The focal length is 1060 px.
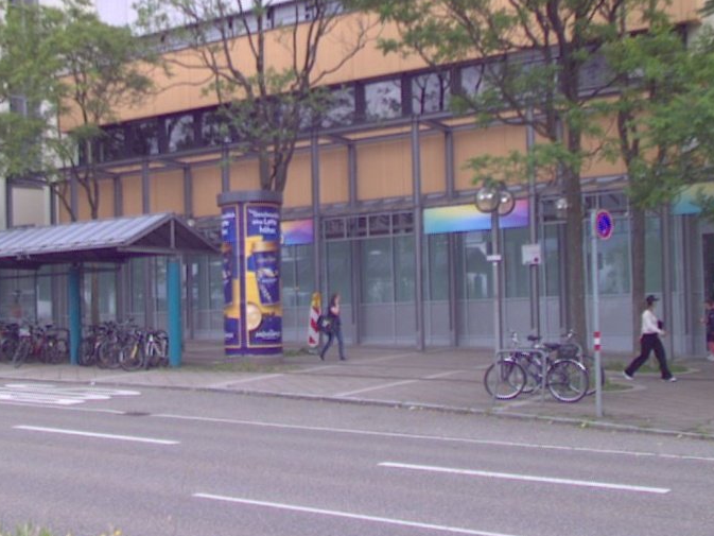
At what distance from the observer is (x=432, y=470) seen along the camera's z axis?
435 inches

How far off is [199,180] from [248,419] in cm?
2108

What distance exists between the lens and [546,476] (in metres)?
10.8

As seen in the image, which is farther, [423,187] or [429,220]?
[423,187]

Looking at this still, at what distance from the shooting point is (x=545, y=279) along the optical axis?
30.8 metres

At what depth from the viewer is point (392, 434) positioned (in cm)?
1497

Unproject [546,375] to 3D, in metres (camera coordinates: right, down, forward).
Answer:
(2.98, 1.65, 17.23)

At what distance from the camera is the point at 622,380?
2217 cm

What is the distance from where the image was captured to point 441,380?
73.4ft

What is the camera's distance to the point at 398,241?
33.1 meters

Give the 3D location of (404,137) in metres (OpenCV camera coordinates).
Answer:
(1.41, -3.89, 32.91)

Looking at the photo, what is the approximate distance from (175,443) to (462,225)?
56.6ft

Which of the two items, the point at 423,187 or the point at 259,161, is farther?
the point at 423,187

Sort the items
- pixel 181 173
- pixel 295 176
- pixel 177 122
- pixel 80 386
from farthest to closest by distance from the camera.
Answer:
pixel 177 122
pixel 181 173
pixel 295 176
pixel 80 386

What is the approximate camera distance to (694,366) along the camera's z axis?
84.1 ft

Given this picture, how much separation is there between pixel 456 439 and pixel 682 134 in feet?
19.5

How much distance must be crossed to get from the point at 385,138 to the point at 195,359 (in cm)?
912

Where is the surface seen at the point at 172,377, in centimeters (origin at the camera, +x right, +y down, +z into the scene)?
(-428, 244, 2410)

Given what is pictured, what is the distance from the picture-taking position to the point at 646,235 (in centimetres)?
2469

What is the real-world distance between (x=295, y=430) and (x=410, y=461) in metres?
3.85

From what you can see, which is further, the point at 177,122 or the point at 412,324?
the point at 177,122

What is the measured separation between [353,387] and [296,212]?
577 inches

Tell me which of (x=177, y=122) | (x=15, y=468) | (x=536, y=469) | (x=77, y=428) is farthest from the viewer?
(x=177, y=122)
